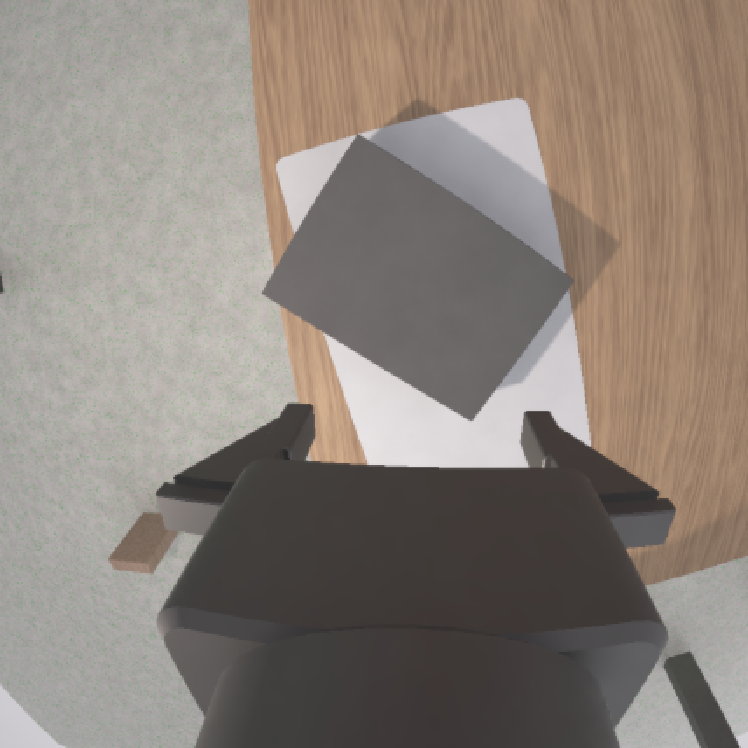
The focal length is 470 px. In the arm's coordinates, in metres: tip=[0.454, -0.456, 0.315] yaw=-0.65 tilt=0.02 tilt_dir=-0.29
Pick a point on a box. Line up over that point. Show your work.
Box: pixel (415, 280)
Going straight down, the gripper lands at: (416, 281)
Gap right in the picture: about -0.001 m
Gap up in the picture: about 0.001 m
Picture right, in the arm's axes = (cos(yaw), sin(yaw)) = (cos(-0.65), sin(-0.65)) = (0.796, -0.605)
Picture up, in the arm's axes = (-sin(yaw), cos(yaw)) = (0.605, 0.796)
Move = gap right * picture right + gap up * picture up = -0.001 * (0.796, -0.605) + 0.001 * (0.605, 0.796) = (0.000, 0.001) m
Goal = tip + move = (0.454, -0.456) + (0.000, 0.001) = (0.454, -0.455) m
Length of the move = sqrt(0.000^2 + 0.001^2) = 0.001 m
Lined up before the move (within 0.02 m)? 0.001 < 0.02, so yes
